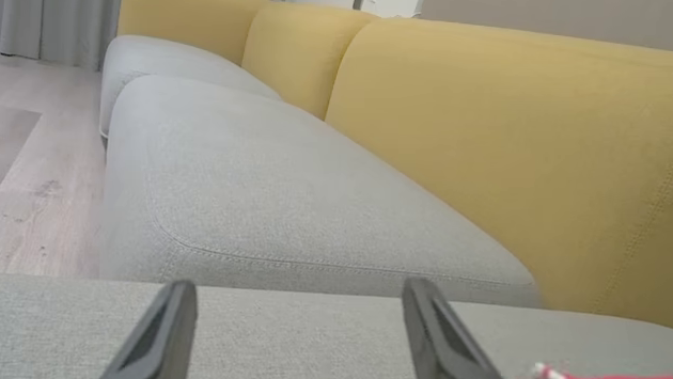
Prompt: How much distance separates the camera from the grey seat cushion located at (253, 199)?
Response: The camera sees the grey seat cushion located at (253, 199) at a depth of 62.2 cm.

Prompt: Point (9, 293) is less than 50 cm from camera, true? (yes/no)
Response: yes

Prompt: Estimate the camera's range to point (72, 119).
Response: In camera coordinates, point (72, 119) has a depth of 206.1 cm.

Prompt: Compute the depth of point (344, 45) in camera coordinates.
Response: In camera coordinates, point (344, 45) has a depth of 165.8 cm.

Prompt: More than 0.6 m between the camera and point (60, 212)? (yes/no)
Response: yes

